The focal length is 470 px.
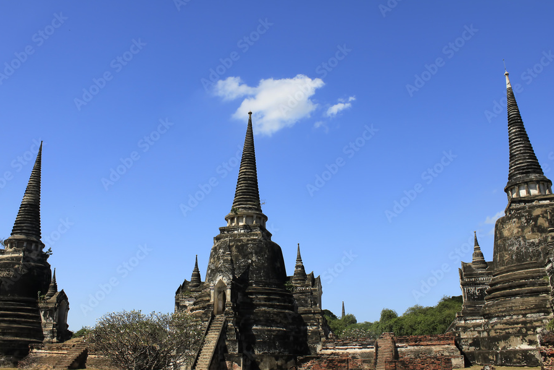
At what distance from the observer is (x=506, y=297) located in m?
25.1

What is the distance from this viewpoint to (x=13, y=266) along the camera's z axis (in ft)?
118

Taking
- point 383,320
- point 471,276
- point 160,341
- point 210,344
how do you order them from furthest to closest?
point 383,320 > point 471,276 > point 210,344 > point 160,341

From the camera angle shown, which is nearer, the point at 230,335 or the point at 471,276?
the point at 230,335

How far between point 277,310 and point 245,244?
503cm

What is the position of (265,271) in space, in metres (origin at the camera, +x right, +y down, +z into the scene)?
(-0.80, 5.88, 31.64)

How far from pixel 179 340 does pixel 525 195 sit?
2130cm

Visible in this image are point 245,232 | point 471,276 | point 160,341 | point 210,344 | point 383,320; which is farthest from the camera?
point 383,320

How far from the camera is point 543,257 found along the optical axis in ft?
82.3

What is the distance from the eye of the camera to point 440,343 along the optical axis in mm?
23556

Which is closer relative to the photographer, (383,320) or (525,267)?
(525,267)

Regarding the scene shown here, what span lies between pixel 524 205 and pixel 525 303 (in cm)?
629

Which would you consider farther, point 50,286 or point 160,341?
point 50,286

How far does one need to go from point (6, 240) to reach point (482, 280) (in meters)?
40.3

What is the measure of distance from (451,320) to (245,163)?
3990cm

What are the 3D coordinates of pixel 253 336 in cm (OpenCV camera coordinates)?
(-143, 919, 2835)

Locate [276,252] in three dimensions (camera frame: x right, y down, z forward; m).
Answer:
(-0.05, 4.88, 33.67)

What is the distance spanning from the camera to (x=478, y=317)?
28553 mm

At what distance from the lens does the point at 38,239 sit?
37.8 m

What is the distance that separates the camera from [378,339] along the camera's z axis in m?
27.1

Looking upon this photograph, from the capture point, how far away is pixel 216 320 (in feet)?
91.4

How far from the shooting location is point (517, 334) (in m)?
23.0

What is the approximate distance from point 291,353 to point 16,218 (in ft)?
82.2
